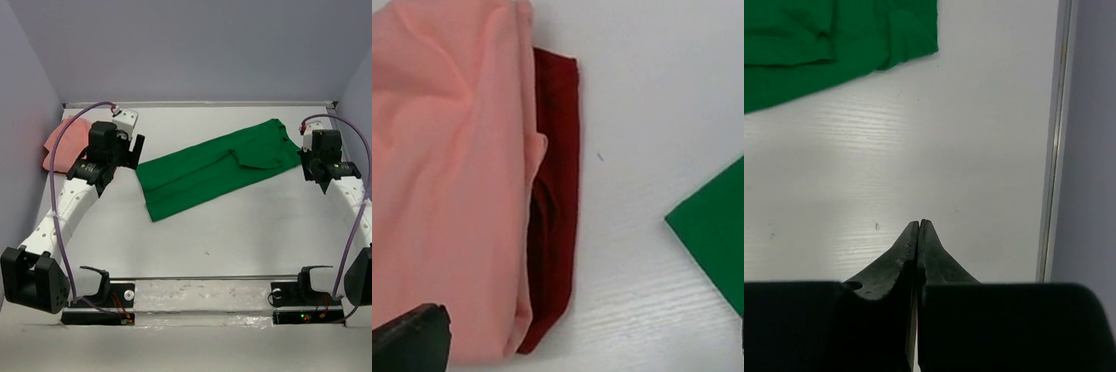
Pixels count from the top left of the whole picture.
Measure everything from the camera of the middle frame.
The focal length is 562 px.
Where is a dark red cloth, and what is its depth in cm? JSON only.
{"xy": [554, 189], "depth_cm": 36.6}
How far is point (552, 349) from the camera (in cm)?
36.5
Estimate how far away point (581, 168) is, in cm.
37.8
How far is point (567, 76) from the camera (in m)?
0.376
